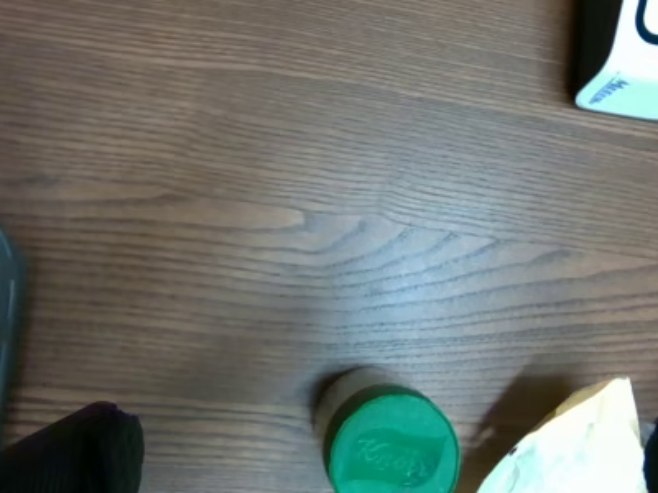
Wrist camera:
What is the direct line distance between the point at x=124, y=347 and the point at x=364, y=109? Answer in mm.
roughly 210 mm
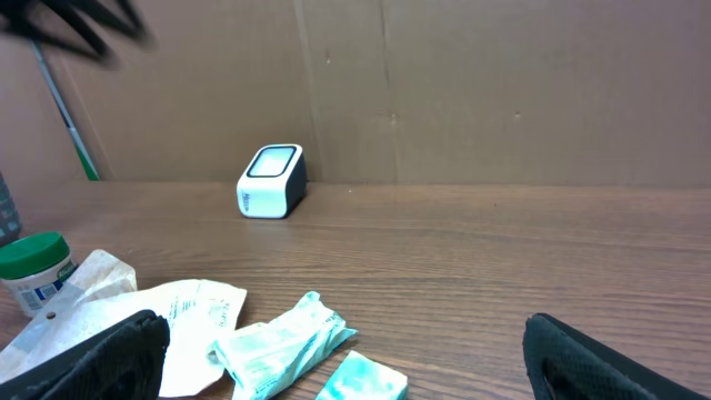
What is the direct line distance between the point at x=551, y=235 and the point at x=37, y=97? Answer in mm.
roughly 1193 mm
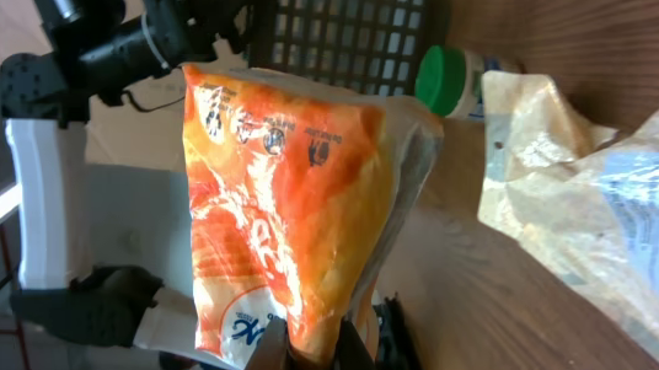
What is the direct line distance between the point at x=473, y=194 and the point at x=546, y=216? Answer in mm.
roughly 179 mm
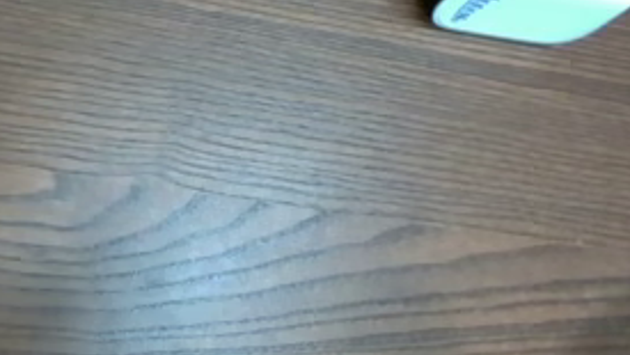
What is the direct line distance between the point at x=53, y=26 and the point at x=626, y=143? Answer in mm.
roughly 315 mm
